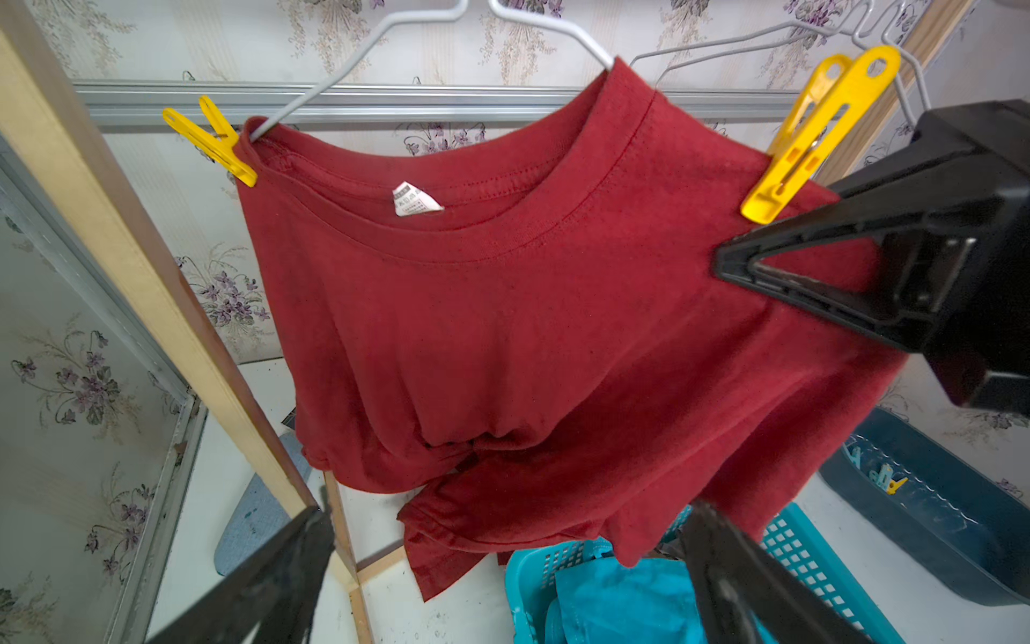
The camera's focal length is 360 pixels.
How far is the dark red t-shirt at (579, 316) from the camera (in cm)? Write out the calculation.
Actual span: about 29.5 cm
Opposite edges: (546, 116), (621, 563)
Span in pixels = sqrt((621 - 546)^2 + (563 - 116)^2) = 453 px
Distance = focal length * actual span / span in pixels = 360 * 29.5 / 453 = 23.4 cm
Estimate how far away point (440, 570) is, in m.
0.405
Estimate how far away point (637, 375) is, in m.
0.233
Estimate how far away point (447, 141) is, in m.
0.483
